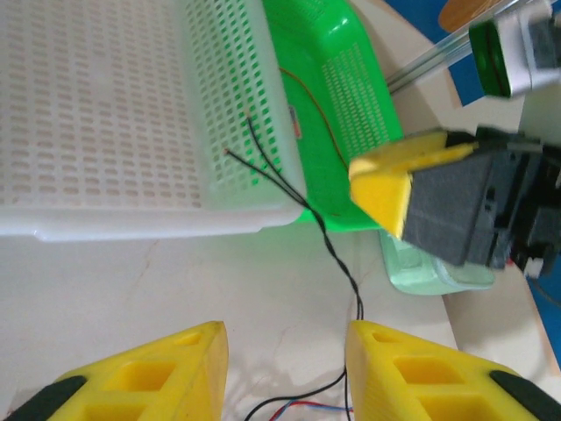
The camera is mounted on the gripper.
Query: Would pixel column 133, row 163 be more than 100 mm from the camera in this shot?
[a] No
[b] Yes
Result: [b]
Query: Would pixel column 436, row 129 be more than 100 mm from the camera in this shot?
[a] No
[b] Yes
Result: [b]
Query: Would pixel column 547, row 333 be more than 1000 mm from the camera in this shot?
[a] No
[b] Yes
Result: [a]
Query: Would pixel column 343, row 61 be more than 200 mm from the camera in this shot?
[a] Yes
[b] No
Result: [a]
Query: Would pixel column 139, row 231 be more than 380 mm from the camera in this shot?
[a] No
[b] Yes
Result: [a]
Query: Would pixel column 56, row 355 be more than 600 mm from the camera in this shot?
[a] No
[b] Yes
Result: [a]
